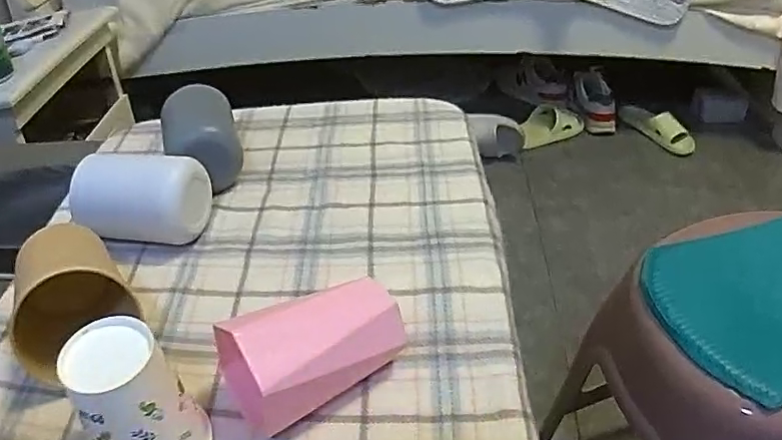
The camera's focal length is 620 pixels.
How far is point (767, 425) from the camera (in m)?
0.35
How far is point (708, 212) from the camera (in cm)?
123.9
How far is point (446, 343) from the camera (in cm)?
37.9
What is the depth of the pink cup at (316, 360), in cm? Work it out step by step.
Real span ≈ 5.7 cm
Edges: (296, 298), (330, 399)
Span in the image = sqrt((330 - 296)^2 + (399 - 298)^2) = 107 px
Distance from the camera = focal length * real span / span in the image = 620 * 5.7 / 107 = 33.0 cm
